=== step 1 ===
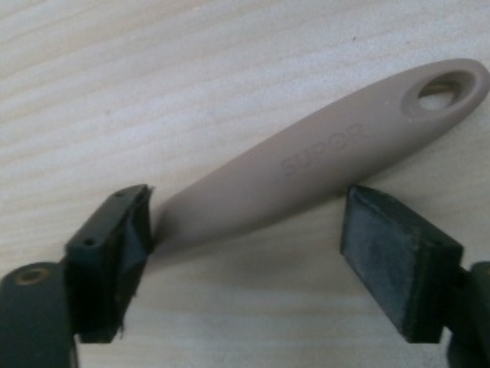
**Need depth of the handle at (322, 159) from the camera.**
about 11.2 cm

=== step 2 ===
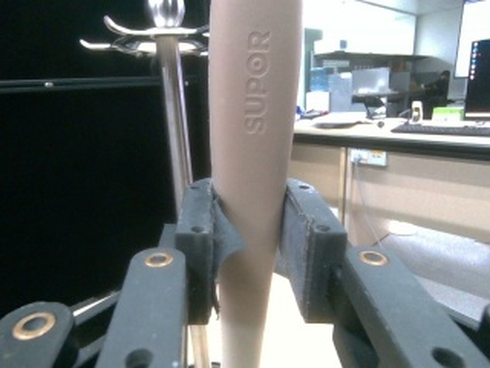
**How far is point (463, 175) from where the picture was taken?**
about 138.8 cm

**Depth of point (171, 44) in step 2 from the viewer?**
about 25.4 cm

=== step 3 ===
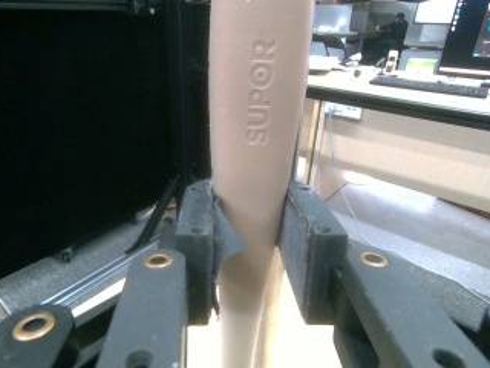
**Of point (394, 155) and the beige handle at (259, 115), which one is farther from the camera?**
point (394, 155)

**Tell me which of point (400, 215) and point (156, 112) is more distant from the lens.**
point (400, 215)

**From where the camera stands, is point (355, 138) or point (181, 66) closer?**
point (181, 66)

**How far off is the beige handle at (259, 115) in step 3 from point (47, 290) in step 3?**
about 156.3 cm

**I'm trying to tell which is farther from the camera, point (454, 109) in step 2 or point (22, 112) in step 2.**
point (454, 109) in step 2

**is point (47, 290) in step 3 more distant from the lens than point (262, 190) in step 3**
yes

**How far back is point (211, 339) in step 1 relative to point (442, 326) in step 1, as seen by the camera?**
about 7.4 cm

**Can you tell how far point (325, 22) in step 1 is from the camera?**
about 12.2 cm

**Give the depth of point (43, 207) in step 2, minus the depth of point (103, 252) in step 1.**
120.7 cm

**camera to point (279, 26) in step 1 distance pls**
about 12.5 cm

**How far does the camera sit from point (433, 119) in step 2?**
about 180.3 cm

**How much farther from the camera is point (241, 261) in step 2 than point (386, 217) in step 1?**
2.5 cm

